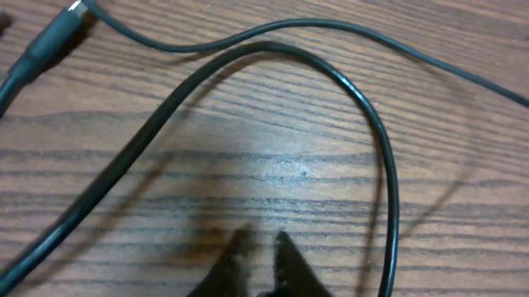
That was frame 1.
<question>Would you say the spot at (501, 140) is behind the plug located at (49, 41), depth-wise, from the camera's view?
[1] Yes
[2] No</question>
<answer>1</answer>
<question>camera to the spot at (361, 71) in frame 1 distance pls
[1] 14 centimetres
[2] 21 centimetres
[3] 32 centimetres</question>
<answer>1</answer>
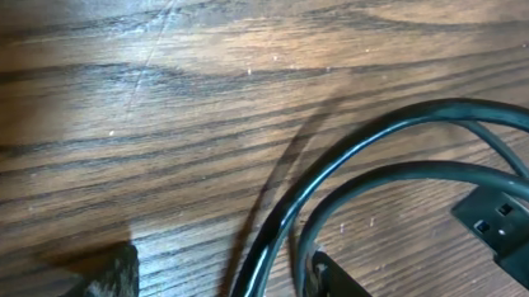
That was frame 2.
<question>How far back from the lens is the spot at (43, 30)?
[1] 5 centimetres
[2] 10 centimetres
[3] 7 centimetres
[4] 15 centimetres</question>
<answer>3</answer>
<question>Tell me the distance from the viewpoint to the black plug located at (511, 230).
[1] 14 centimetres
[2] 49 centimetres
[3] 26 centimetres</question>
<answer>1</answer>
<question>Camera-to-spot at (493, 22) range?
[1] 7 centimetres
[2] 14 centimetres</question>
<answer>2</answer>
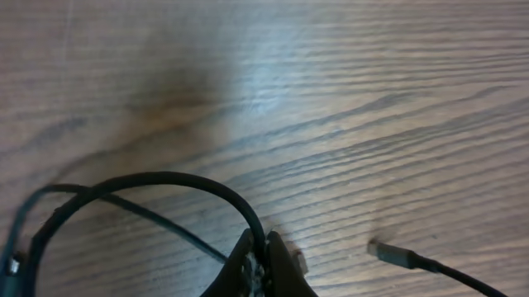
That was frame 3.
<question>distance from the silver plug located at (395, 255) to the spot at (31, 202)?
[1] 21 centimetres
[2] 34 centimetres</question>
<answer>1</answer>
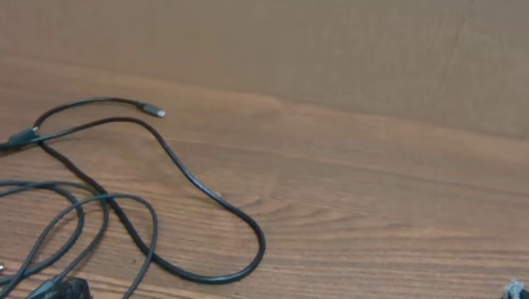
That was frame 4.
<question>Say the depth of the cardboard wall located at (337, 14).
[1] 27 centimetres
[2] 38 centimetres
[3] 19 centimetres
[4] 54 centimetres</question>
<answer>4</answer>
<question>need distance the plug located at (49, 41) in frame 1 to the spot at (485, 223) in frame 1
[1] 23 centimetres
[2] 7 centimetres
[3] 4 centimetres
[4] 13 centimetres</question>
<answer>1</answer>
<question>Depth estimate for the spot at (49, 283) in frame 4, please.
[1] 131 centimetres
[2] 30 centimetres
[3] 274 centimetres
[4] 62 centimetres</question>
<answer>2</answer>
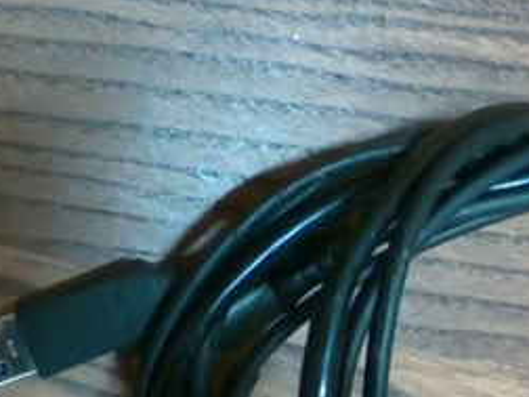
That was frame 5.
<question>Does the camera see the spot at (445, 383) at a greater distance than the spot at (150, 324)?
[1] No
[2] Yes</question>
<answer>2</answer>
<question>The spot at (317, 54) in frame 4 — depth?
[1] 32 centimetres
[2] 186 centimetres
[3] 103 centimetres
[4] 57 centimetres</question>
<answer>4</answer>
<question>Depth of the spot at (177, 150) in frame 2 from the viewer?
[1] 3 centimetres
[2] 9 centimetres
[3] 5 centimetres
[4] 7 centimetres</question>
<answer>2</answer>
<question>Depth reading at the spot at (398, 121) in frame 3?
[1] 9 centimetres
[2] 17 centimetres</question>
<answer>2</answer>
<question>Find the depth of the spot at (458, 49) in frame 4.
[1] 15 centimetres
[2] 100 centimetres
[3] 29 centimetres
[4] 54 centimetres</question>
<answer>4</answer>
